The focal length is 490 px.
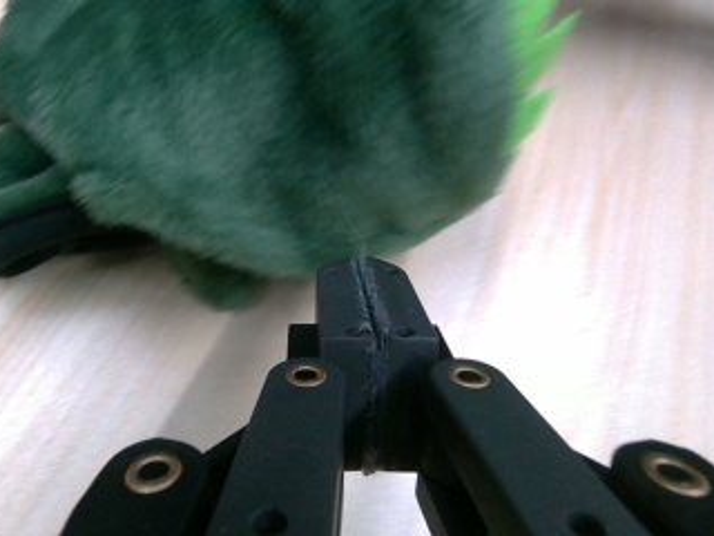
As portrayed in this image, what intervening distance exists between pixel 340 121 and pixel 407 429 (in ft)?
0.20

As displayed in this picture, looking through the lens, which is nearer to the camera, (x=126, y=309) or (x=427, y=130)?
(x=427, y=130)

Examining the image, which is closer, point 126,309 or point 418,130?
point 418,130

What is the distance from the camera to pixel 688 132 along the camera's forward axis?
9.23 inches

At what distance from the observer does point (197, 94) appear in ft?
0.32

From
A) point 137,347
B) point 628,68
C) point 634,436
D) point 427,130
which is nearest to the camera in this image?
point 427,130

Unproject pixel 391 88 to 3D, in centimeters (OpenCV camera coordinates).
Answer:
(0.7, -3.6, 9.7)

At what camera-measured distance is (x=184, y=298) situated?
0.14 metres

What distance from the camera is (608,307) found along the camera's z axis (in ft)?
0.57

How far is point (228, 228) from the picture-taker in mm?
110

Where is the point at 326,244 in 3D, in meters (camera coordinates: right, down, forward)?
(-0.007, -0.005, 0.112)

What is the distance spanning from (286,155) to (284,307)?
0.05 m

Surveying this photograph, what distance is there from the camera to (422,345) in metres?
0.08

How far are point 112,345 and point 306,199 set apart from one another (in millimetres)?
68

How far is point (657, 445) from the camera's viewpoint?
0.202 ft

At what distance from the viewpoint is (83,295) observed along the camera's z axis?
0.13 m

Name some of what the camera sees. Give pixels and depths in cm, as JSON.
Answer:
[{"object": "fur", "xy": [266, 123], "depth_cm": 10.2}]
